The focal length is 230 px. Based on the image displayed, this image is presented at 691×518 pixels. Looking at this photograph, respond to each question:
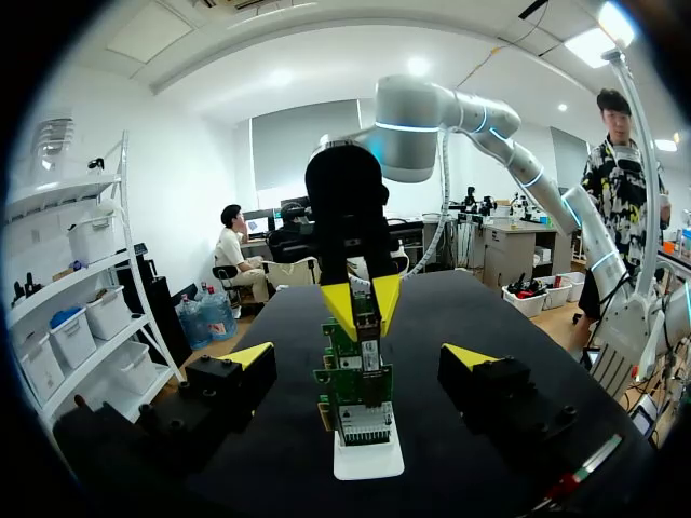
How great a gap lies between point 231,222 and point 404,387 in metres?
2.238

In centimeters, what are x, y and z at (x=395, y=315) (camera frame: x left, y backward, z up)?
(-9.6, -54.1, -12.6)

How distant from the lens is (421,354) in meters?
0.385

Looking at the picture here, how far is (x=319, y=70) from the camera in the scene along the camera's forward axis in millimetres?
1753

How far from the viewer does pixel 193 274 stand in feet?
7.146

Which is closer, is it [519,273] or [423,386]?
[423,386]

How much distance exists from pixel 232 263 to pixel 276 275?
24.54 inches

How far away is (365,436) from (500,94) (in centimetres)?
366.4

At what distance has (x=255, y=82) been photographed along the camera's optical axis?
170.8 centimetres

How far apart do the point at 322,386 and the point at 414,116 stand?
0.437 m

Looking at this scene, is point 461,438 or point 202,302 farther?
point 202,302

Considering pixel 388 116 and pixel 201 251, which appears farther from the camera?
pixel 201 251

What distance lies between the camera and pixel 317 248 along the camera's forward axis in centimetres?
21.3

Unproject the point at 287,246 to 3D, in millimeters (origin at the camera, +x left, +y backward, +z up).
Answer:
(66, -212, 17)

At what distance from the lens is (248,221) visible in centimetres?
296.7

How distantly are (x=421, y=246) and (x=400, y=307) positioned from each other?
240.8 centimetres

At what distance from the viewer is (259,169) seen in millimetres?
2987

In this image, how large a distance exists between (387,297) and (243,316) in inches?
97.05

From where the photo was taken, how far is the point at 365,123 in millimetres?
2759

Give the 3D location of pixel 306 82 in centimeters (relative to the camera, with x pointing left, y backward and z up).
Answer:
(58.6, -198.4, 212.3)

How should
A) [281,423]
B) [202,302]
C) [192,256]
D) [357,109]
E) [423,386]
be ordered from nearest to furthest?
[281,423]
[423,386]
[202,302]
[192,256]
[357,109]

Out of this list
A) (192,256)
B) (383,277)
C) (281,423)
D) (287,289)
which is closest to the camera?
(383,277)

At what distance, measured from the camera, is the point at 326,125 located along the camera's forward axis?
2767mm
